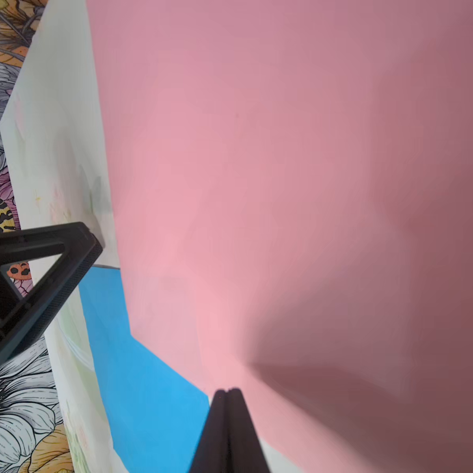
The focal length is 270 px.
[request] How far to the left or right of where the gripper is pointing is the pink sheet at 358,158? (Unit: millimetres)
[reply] 29 mm to the right, more or less.
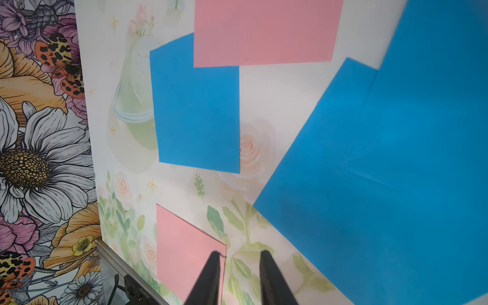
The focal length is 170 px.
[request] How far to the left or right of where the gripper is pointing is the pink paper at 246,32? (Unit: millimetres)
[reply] 6 mm to the right, more or less.
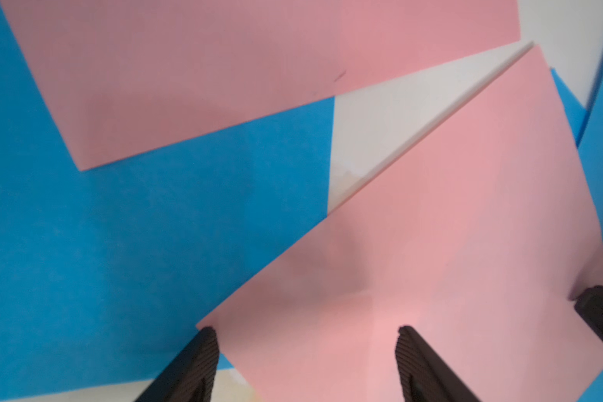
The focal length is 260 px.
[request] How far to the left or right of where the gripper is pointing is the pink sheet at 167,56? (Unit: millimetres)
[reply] 46 mm to the left, more or less.
